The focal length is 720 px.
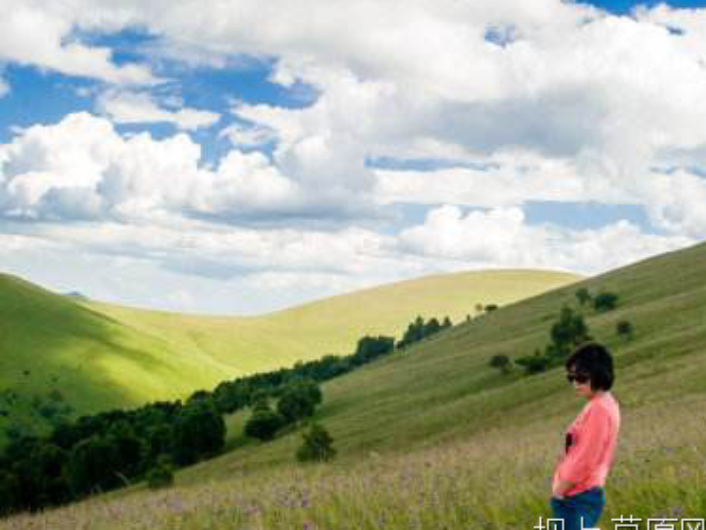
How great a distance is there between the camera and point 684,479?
310 inches

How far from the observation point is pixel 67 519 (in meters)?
13.2

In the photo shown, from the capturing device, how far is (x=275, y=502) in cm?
1031

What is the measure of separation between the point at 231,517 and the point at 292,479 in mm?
5938

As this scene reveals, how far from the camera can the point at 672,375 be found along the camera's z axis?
38.1 metres

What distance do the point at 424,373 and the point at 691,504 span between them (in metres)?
73.0

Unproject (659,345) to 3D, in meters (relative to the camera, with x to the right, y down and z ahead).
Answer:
(21.54, 5.66, 50.01)

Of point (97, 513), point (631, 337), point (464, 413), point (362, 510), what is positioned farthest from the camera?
point (631, 337)

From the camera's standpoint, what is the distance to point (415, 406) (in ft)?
202

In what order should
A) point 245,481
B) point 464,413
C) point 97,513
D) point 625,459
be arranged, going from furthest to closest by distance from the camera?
point 464,413 → point 245,481 → point 97,513 → point 625,459

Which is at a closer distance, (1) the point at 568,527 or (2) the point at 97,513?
(1) the point at 568,527

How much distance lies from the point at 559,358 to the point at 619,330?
5.61 metres

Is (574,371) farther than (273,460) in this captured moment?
No

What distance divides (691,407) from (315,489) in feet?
64.5

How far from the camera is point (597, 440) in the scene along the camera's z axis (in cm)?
550

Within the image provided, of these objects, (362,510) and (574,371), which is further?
(362,510)

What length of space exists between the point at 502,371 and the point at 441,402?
7.27 meters

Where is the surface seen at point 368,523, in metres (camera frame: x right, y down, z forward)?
(0.17, 2.78, 7.81)

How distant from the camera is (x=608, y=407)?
5.63 metres

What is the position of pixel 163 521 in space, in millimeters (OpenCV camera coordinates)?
(-2599, 3544, 10142)

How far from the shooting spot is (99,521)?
38.6ft

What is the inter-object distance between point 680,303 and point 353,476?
59.5 meters

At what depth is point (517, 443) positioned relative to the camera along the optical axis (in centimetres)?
2056
